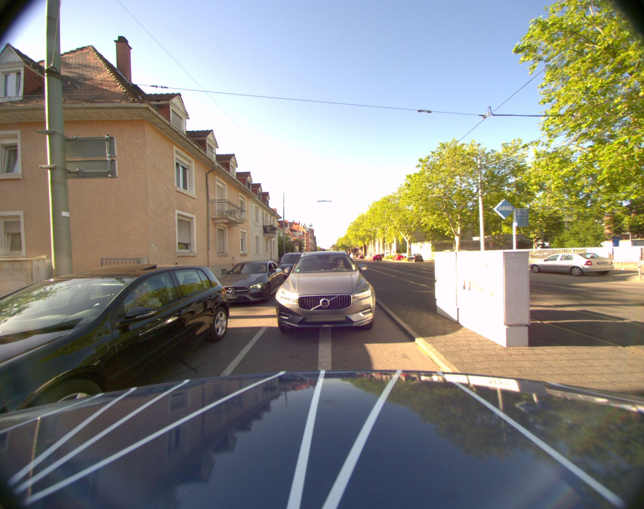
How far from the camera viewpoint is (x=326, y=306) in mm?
3777

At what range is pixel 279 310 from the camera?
4.04 metres

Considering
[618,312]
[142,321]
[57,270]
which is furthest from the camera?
[57,270]

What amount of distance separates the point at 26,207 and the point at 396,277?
693 inches

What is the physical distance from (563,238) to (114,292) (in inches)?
1409

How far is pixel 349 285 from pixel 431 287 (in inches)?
270

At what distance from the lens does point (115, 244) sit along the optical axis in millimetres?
9235

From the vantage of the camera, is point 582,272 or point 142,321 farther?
point 582,272

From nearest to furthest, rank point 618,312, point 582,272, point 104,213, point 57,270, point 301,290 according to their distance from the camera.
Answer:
point 301,290
point 618,312
point 57,270
point 104,213
point 582,272

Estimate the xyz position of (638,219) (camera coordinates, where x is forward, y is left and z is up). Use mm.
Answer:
(34945, -48717, 5840)

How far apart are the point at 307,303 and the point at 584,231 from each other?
29315mm

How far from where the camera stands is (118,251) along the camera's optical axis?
30.4 feet

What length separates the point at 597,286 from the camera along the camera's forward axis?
9557 mm

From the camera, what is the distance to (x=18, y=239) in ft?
31.9

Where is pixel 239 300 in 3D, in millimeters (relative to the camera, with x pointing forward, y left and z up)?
(7023, 2599, -1336)

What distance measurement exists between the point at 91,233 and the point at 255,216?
48.3 feet

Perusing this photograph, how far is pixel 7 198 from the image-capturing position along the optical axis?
9.21 meters

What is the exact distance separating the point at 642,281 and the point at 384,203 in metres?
39.2

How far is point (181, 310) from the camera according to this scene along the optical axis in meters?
3.32

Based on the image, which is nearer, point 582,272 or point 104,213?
point 104,213

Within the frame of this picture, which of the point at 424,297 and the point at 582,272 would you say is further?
the point at 582,272

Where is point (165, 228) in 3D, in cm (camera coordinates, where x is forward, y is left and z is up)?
(1035, 724, 129)

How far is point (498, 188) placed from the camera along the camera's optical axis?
2742cm
